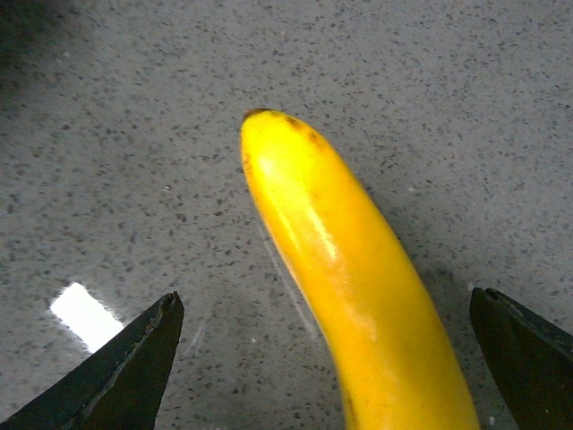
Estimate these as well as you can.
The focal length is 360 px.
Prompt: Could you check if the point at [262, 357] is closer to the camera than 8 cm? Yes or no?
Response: no

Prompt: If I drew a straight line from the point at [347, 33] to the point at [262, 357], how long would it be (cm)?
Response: 14.9 cm or so.

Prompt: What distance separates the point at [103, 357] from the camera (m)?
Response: Depth: 0.072 m.

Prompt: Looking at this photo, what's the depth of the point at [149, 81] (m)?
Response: Roughly 0.157 m from the viewpoint.

